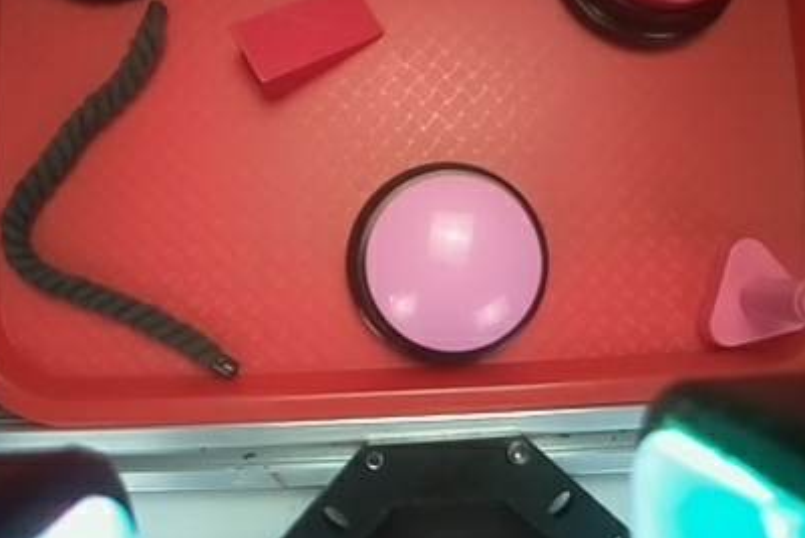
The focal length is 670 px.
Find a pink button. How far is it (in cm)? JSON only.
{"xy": [449, 244], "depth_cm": 26.5}
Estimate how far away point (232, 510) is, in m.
0.29
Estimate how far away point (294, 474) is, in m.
0.29
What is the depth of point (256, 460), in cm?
29.2
